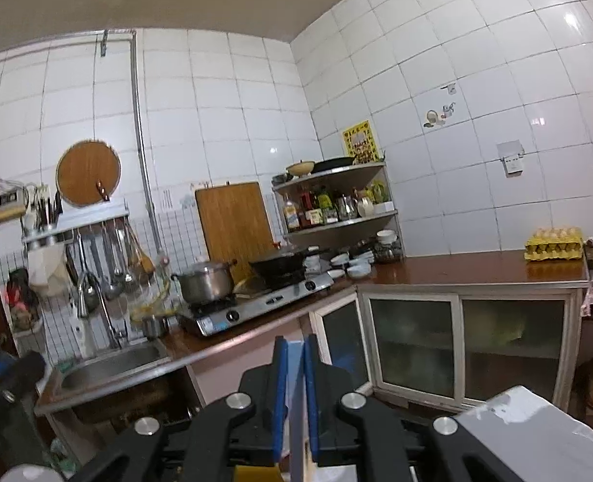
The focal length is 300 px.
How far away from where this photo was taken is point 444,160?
153.6cm

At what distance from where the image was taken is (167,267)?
1.44 metres

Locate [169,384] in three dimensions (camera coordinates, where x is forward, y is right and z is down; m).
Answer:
(0.985, -0.493, 0.549)

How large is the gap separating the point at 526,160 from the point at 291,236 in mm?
1499

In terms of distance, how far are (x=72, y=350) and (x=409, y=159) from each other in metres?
2.18

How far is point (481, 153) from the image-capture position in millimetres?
1347

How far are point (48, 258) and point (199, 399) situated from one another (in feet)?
3.01

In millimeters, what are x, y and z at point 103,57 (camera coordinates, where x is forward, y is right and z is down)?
(1310, -1182, -1176)

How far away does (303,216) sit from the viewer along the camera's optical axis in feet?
6.29

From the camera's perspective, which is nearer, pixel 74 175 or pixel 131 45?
pixel 74 175

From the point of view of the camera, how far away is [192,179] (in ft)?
5.36

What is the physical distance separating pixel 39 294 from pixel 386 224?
6.791ft

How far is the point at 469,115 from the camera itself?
134.0cm

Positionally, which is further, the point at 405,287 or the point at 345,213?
the point at 345,213

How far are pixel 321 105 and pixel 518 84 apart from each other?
146.7 cm

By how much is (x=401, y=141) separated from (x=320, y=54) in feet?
3.33

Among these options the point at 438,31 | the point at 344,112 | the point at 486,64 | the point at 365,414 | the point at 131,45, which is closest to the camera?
the point at 365,414

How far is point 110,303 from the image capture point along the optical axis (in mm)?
1232

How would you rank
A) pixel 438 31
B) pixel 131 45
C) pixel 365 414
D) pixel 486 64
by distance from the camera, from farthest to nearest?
pixel 131 45
pixel 438 31
pixel 486 64
pixel 365 414

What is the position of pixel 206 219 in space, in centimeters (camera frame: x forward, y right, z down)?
(163.6, -50.9, -12.5)

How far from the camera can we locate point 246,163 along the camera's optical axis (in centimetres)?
186.9

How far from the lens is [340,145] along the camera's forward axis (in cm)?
211.5

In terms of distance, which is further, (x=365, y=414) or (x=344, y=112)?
(x=344, y=112)
